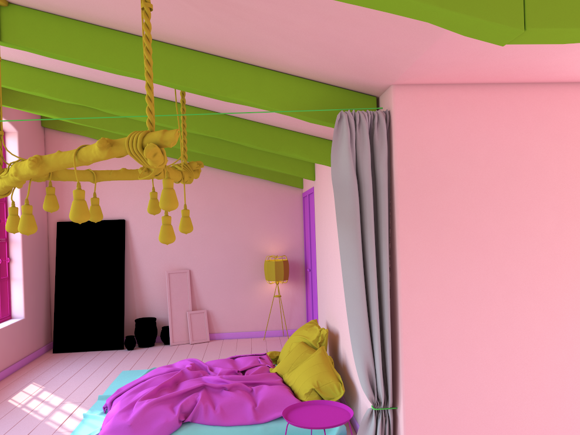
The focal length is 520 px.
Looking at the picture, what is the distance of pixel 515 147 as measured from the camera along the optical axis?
350 centimetres

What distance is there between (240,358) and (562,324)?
3.90m

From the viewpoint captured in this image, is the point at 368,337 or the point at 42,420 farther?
the point at 42,420

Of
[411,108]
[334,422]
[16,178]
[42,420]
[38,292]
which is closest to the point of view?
[16,178]

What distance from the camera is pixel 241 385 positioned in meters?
5.17

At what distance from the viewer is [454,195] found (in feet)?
11.4

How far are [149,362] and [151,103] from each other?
6121 mm

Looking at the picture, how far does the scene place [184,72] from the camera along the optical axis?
12.0 ft

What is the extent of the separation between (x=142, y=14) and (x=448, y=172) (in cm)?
210

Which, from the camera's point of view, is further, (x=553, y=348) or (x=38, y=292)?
(x=38, y=292)

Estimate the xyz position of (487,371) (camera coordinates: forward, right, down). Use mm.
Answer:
(3464, 1323, 1030)

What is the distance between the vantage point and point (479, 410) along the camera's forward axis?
3455 millimetres

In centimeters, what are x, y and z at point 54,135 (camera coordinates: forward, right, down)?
(914, -411, -142)

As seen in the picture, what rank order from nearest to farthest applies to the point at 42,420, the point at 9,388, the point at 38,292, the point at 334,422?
the point at 334,422 < the point at 42,420 < the point at 9,388 < the point at 38,292

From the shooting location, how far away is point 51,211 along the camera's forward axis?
3548 millimetres

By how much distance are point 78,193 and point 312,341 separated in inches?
151

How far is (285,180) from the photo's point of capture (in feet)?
30.5

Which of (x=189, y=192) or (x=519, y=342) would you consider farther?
(x=189, y=192)

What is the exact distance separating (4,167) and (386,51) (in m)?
7.10

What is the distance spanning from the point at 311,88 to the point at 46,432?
4338mm

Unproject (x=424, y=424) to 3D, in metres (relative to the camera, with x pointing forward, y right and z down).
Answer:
(3.43, 0.89, 1.37)

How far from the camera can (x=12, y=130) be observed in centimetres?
803

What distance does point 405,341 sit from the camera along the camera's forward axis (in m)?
3.43
